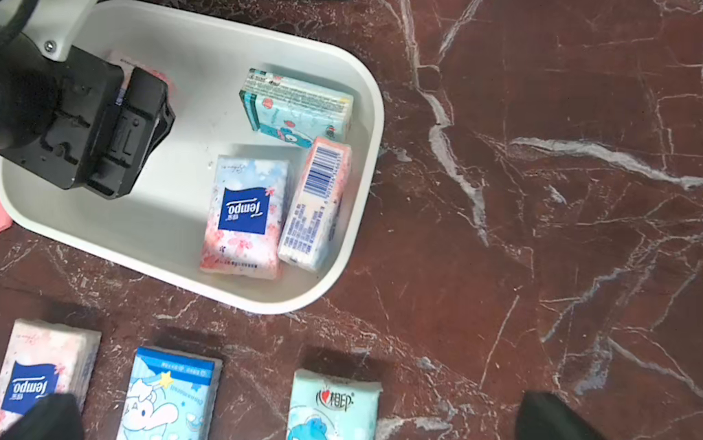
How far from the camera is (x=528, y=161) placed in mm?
349

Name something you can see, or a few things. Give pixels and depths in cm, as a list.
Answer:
- teal pack (294, 105): 29.7 cm
- pink-and-blue Tempo pack (247, 214): 30.6 cm

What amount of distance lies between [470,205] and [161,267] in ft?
0.699

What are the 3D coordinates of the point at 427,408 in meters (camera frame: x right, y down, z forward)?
(0.045, 0.108, 0.318)

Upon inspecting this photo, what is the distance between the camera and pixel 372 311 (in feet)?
1.080

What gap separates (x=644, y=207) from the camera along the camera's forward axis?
1.122 ft

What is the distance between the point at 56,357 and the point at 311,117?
0.723 ft

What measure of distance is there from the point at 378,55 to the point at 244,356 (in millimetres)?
234

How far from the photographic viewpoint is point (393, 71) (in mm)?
362

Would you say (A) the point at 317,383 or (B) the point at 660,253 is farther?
(B) the point at 660,253

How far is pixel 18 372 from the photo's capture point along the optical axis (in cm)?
29.0

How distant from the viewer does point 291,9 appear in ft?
1.229

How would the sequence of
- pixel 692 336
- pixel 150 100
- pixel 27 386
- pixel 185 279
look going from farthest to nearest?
pixel 692 336, pixel 27 386, pixel 185 279, pixel 150 100

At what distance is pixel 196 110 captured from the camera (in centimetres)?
35.2

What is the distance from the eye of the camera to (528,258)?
1.101 feet

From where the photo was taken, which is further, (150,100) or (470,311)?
(470,311)

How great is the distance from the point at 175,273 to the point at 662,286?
1.012 feet

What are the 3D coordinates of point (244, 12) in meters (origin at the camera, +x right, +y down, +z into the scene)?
(-0.093, -0.167, 0.374)
